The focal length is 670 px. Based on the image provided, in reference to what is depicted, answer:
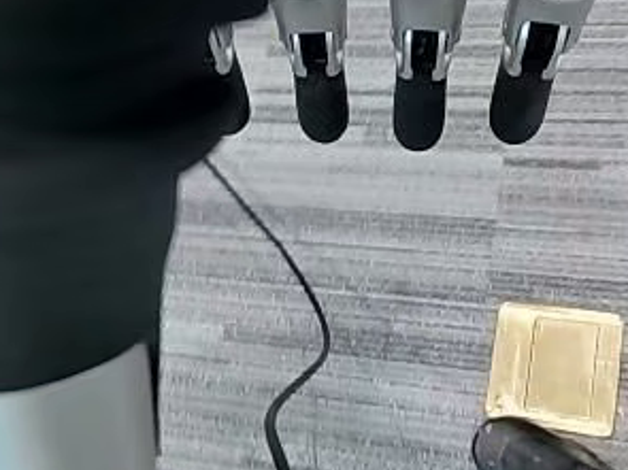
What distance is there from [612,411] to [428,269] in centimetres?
21.5

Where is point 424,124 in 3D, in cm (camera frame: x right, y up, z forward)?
(3.2, 3.1, 19.4)

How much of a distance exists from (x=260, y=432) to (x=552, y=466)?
280 millimetres

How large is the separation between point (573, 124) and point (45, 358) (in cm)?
69.0

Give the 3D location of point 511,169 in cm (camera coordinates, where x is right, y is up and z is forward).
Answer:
(20.1, 6.6, 67.8)

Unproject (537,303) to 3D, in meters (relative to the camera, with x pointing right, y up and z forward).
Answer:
(0.211, -0.064, 0.615)

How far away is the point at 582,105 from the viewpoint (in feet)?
2.230

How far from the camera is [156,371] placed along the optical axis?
0.072 m

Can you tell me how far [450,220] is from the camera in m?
0.673

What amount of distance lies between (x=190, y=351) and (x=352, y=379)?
18.1 centimetres

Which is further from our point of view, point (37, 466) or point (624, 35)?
point (624, 35)

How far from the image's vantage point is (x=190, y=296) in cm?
73.7

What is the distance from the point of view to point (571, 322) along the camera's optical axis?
0.598 meters

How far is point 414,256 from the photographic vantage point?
67.0 centimetres

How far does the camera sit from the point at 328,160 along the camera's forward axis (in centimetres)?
74.8

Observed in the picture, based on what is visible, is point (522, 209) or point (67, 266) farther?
point (522, 209)

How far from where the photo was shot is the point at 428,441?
0.598 metres

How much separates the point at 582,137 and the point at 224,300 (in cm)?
40.3

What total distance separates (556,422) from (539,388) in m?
0.034

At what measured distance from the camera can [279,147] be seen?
775 mm

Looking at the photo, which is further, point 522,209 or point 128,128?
point 522,209
